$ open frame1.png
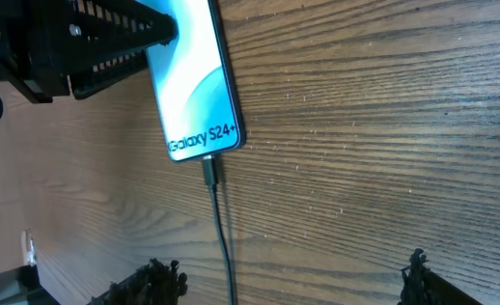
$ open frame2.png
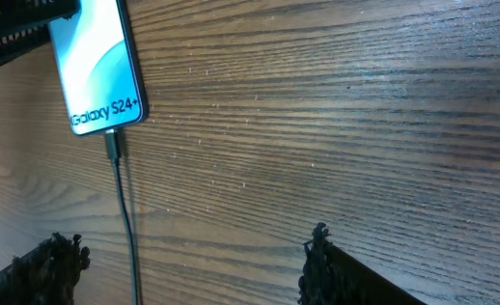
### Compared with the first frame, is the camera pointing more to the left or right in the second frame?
right

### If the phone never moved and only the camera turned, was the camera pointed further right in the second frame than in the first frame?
yes

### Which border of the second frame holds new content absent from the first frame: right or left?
right

